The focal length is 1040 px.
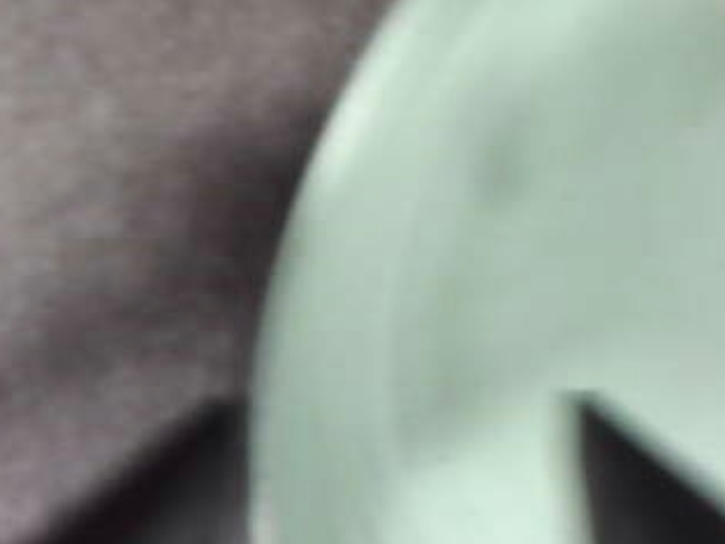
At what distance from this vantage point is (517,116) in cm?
12.8

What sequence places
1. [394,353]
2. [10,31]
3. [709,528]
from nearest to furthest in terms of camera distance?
[709,528] → [10,31] → [394,353]

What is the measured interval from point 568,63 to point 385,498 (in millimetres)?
64

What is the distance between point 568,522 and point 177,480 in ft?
0.247

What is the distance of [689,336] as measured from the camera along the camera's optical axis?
151mm

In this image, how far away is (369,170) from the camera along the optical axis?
12.0 centimetres

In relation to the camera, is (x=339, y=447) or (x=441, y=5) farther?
(x=339, y=447)

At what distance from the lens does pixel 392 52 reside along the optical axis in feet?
0.373

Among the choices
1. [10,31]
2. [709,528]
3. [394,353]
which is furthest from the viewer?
[394,353]

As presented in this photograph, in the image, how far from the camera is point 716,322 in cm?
15.2

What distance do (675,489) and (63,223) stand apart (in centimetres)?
7.5

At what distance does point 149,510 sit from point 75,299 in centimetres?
4.1

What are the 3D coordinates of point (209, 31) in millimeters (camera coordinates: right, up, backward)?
(-18, 28, -121)

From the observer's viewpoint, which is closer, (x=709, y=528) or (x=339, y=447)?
(x=709, y=528)

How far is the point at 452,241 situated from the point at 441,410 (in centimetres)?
2.5

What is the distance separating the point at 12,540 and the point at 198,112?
0.064 meters

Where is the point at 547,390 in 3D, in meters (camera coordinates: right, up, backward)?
(0.026, -0.017, -0.148)

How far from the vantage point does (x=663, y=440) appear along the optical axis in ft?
0.521

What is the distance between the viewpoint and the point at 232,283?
0.447ft

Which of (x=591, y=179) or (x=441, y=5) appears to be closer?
(x=441, y=5)

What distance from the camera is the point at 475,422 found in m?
0.147

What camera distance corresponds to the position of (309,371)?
0.426 ft

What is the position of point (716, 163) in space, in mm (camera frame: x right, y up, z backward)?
(48, 15, -140)
